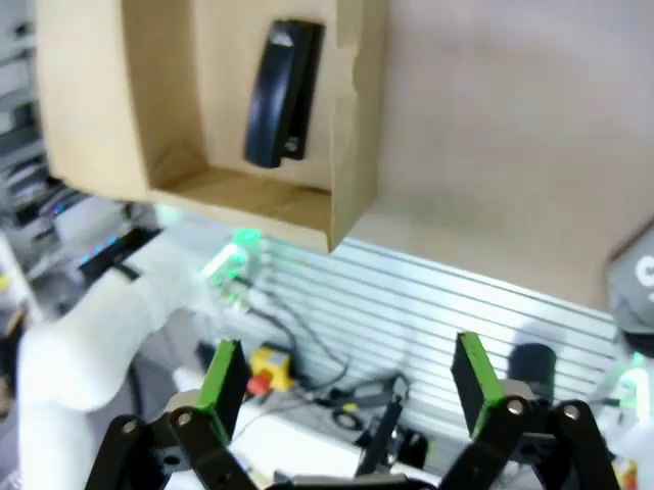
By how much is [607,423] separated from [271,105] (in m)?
0.644

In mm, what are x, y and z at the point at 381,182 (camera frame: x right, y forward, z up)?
(45, 300, 59)

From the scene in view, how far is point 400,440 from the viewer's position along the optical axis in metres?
0.577

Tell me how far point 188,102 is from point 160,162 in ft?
0.209

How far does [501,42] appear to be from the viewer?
20.1cm

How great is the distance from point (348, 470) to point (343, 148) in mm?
728

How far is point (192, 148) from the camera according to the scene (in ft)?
1.111

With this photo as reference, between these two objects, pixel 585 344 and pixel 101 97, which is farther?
pixel 585 344

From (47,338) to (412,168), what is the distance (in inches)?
17.50

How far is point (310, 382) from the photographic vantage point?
29.40 inches

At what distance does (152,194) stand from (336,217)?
0.572 ft

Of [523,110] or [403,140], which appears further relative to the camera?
[403,140]

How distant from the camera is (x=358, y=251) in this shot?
1.730 ft

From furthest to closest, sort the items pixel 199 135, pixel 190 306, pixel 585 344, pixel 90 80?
pixel 190 306 > pixel 585 344 > pixel 199 135 > pixel 90 80

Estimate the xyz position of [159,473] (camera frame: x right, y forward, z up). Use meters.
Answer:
(-0.053, 0.095, -0.070)

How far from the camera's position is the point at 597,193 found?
221mm

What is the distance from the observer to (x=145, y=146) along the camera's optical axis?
0.284 metres

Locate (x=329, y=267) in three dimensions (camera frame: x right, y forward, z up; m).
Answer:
(0.005, 0.564, -0.022)

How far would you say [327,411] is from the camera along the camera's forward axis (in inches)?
28.97

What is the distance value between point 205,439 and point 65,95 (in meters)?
0.362

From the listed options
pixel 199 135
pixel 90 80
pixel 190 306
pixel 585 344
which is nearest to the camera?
pixel 90 80

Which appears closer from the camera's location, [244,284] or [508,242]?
[508,242]

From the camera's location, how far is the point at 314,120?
292 millimetres
